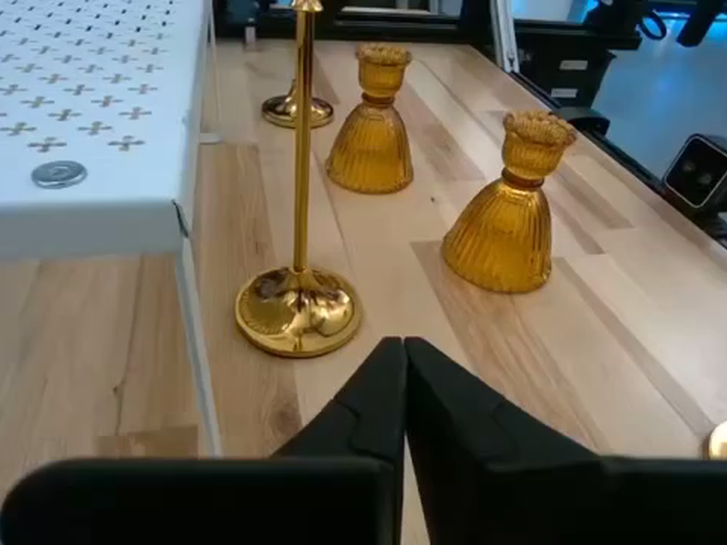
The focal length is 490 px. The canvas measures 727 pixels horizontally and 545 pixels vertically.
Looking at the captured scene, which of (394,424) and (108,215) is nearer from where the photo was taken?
(394,424)

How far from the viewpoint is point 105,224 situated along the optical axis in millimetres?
100

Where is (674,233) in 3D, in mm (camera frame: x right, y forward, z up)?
(245, 384, 30)

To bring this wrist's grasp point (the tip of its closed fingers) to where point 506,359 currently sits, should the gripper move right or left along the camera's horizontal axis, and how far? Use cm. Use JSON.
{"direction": "right", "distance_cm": 6.9}

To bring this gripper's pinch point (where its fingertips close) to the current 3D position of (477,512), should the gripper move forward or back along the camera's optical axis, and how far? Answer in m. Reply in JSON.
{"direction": "back", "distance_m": 0.050}

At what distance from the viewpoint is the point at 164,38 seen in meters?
0.18

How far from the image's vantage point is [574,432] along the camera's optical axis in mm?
234

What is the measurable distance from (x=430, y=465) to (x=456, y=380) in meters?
0.01

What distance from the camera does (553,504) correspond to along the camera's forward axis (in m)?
0.04

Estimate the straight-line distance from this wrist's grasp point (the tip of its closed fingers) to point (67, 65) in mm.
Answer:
138

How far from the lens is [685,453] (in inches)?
9.05

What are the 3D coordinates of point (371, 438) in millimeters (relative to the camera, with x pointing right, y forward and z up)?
(1, 62, -21)

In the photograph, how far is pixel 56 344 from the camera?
0.815 feet

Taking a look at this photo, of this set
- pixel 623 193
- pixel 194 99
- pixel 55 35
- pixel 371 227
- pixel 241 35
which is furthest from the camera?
pixel 241 35

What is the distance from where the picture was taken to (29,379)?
9.08 inches

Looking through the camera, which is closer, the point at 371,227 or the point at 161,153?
the point at 161,153

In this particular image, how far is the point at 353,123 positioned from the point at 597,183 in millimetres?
225

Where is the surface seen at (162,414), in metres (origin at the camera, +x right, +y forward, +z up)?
(-0.093, 0.224, -0.065)

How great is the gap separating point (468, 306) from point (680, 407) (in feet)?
0.40

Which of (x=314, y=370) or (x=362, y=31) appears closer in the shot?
(x=314, y=370)

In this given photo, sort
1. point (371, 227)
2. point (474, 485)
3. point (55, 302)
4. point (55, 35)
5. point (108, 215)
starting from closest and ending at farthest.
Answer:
point (474, 485), point (108, 215), point (55, 35), point (55, 302), point (371, 227)

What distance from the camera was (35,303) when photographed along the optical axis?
0.27 m

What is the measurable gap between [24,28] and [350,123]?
9.49 inches

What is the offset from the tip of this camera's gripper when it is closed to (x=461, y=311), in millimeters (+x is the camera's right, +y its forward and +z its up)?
(49, 185, -3)

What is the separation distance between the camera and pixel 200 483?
0.113ft

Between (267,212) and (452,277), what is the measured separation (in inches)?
5.55

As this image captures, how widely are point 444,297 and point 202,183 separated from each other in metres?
0.21
